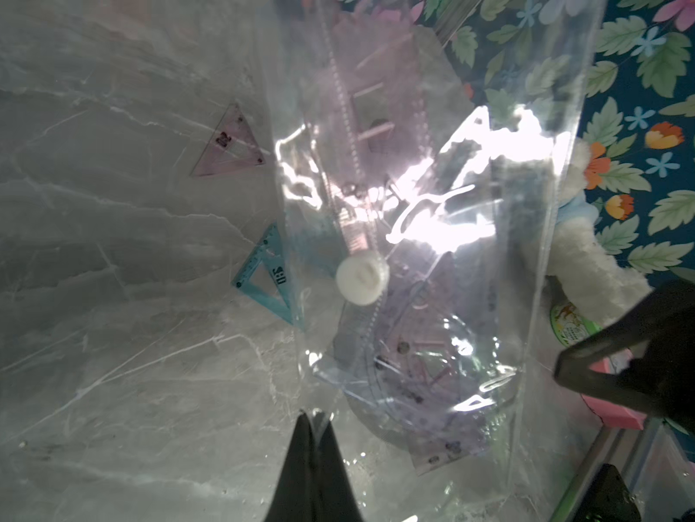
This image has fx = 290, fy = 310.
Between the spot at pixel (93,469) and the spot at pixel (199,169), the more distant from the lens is the spot at pixel (199,169).
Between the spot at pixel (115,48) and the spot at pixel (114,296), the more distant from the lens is the spot at pixel (115,48).
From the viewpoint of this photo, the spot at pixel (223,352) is 232 mm away.
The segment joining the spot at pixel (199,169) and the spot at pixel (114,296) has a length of 130 mm.
